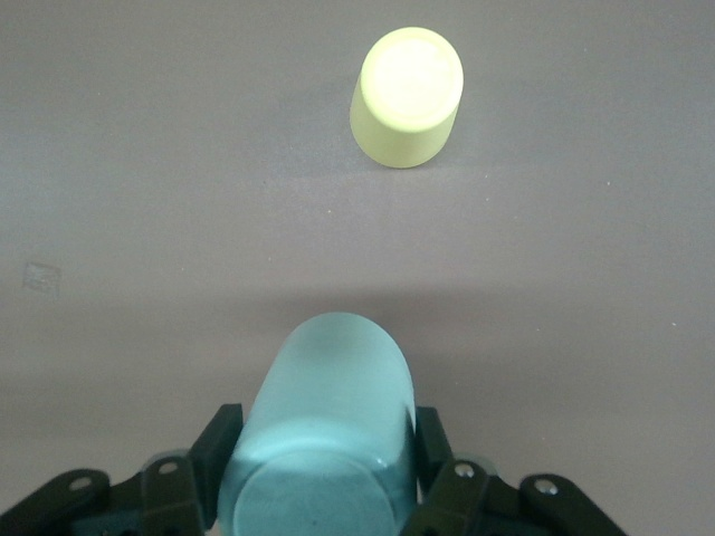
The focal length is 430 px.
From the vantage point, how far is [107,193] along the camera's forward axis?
331 millimetres

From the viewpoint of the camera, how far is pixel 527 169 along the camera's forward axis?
1.037 feet

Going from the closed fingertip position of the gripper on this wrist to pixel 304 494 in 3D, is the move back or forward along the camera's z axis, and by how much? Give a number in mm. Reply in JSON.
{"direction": "back", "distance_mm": 43}

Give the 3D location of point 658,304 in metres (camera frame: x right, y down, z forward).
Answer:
(0.224, 0.026, 0.322)

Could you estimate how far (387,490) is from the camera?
0.396 ft

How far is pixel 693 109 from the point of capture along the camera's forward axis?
1.006ft

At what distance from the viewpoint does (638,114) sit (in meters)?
0.309

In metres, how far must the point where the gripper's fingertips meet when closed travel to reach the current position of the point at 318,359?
0.026

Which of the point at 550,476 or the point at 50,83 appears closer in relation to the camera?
the point at 550,476

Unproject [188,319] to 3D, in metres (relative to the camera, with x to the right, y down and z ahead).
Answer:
(-0.135, 0.039, 0.339)

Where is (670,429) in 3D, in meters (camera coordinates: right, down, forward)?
(0.240, 0.124, 0.331)

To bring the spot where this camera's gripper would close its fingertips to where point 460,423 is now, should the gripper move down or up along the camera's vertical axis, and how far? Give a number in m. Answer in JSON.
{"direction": "down", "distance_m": 0.061}

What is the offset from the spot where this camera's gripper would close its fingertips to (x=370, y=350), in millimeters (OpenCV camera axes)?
(15, -27, 13)

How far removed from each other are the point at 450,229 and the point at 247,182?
0.157 m

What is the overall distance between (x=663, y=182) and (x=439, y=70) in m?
0.201

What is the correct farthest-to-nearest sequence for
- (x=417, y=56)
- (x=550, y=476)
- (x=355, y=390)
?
1. (x=417, y=56)
2. (x=355, y=390)
3. (x=550, y=476)

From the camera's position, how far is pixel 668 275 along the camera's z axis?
1.048ft

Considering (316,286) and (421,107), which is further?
(316,286)

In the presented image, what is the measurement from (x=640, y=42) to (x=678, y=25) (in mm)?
27

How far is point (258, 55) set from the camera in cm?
31.6

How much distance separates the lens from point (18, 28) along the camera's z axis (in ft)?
1.051

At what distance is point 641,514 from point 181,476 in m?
0.380

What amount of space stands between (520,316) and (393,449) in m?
0.231

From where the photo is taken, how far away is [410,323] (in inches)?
13.05

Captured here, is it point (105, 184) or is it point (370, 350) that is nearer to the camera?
point (370, 350)

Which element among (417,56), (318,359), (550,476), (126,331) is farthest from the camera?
(126,331)

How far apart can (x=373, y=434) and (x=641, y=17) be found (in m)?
0.347
